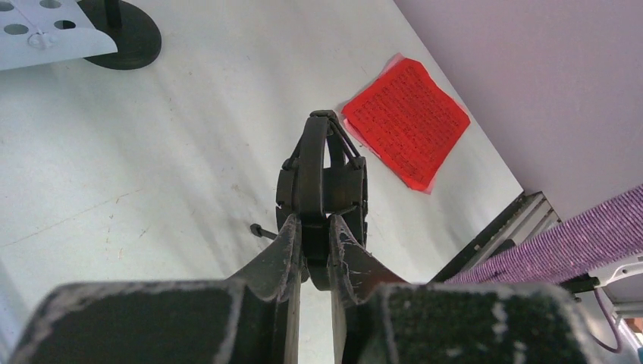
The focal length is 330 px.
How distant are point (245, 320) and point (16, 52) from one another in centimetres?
41.0

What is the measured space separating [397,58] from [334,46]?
0.166 metres

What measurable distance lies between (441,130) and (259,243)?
46.5 cm

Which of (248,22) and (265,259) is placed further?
(248,22)

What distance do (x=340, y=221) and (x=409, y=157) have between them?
0.511m

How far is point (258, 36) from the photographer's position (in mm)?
565

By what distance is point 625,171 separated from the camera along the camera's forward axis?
63.3 centimetres

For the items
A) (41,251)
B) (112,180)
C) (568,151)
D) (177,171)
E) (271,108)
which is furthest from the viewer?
(568,151)

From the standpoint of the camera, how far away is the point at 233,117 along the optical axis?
48.0cm

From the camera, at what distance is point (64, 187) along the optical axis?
1.153ft

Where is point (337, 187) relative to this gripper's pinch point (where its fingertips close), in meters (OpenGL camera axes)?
(0.008, 0.016, -0.007)

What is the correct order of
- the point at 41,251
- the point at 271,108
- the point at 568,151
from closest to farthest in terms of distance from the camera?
the point at 41,251 → the point at 271,108 → the point at 568,151

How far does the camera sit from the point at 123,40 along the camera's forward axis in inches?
17.05

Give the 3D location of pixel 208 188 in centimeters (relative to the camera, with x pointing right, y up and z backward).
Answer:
(-14.9, -0.7, -42.2)

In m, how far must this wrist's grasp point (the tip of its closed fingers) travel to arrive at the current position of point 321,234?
0.035

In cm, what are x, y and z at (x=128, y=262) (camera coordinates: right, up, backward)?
(-21.1, -8.6, -35.1)

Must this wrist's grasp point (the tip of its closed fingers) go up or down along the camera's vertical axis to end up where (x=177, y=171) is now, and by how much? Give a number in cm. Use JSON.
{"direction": "up", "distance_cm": 3.2}

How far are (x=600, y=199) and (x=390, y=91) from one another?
0.500 metres

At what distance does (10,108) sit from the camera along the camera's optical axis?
0.357 meters

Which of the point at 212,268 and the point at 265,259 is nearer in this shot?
the point at 265,259

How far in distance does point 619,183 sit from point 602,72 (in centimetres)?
22.5

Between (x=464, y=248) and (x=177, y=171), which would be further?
(x=464, y=248)

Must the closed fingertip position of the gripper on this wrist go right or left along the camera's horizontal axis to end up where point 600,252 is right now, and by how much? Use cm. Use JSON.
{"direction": "right", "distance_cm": 22.1}

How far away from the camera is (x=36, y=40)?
0.304m

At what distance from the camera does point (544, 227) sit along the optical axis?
0.718 meters

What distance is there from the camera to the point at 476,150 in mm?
724

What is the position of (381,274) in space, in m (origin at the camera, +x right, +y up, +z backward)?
(0.014, -0.022, -0.080)
